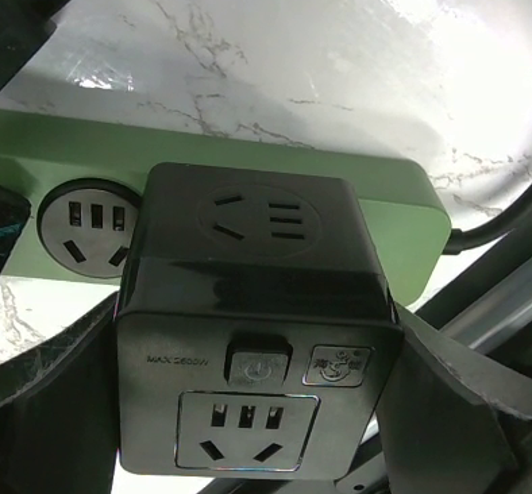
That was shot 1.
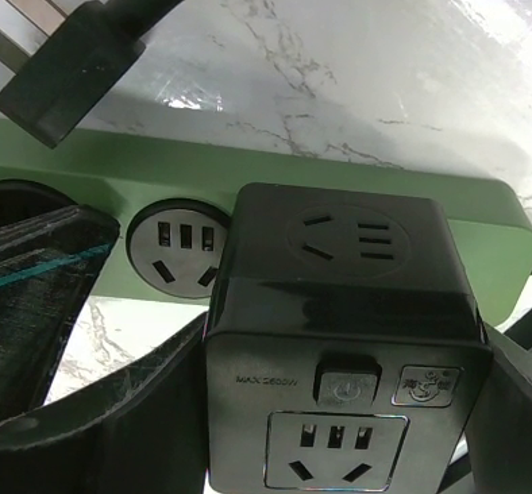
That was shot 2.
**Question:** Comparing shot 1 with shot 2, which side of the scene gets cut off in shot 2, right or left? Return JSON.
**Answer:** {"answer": "right"}

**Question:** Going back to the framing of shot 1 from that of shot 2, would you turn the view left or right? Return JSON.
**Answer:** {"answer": "right"}

